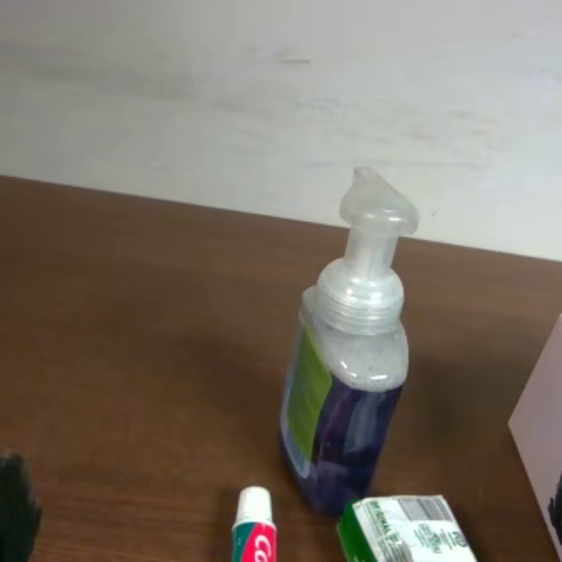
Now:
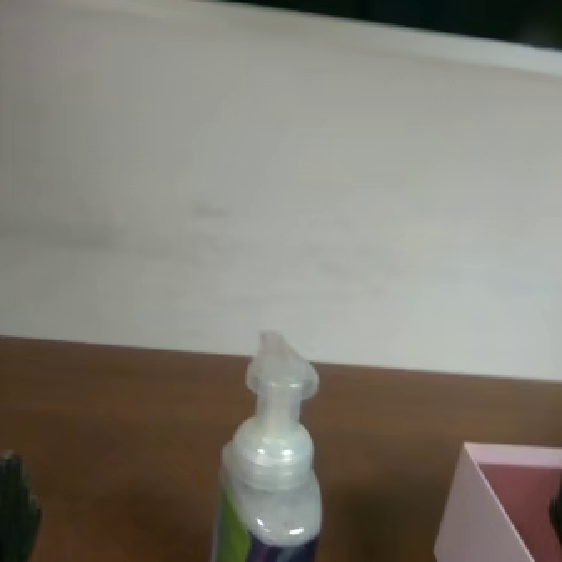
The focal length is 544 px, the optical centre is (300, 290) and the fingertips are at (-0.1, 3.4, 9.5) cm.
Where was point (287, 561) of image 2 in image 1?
[367, 407]
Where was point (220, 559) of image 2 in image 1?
[294, 404]
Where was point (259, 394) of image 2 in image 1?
[351, 229]
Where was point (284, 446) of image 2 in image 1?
[374, 288]
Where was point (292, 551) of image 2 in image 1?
[373, 398]
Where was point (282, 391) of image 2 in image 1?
[380, 225]
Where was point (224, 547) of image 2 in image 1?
[300, 392]
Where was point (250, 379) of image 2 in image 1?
[343, 212]
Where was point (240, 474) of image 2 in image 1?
[324, 315]
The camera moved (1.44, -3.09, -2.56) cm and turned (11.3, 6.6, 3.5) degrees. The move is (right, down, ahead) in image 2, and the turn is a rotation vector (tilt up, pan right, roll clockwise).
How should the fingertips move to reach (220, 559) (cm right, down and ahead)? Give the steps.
Match in image 1: (294, 404)
Lens distortion: small, but there's too little parallax to triangulate reliably
Estimated depth ≈ 29.1 cm
Right of the camera = (x - centre x) × depth / focal length = (220 - 300) × 29.1 / 544 = -4.3 cm
Down from the camera = (y - centre y) × depth / focal length = (559 - 290) × 29.1 / 544 = 14.4 cm
Offset = (right, down, depth) - fingertips = (-4.3, 14.4, 29.1) - (-0.1, 3.4, 9.5) = (-4.2, 11.0, 19.6) cm
Is that point where the fingertips would close? no
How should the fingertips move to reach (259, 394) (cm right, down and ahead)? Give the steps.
Match in image 1: (351, 229)
Lens distortion: small
With the camera's turn undone = (351, 229) rotated by (-11.3, -6.6, -3.5) degrees = (287, 336)
Parallax in y = 336 - 394 = -58 px
Pixels from centre = 336 - 290 = 46 px
Depth = (focal length × move down - pixels from centre × move ahead) / parallax = (544 × (-3.09) - 46 × (-2.56)) / (-58) = (-1680.96 - (-117.76)) / (-58) = -1563.2 / (-58) = 27.0 cm
Right of the camera = (x - centre x) × depth / focal length = (259 - 300) × 27.0 / 544 = -2.0 cm
Down from the camera = (y - centre y) × depth / focal length = (394 - 290) × 27.0 / 544 = 5.2 cm
Offset = (right, down, depth) - fingertips = (-2.0, 5.2, 27.0) - (-0.1, 3.4, 9.5) = (-1.9, 1.8, 17.5) cm
Is that point where the fingertips would close? no
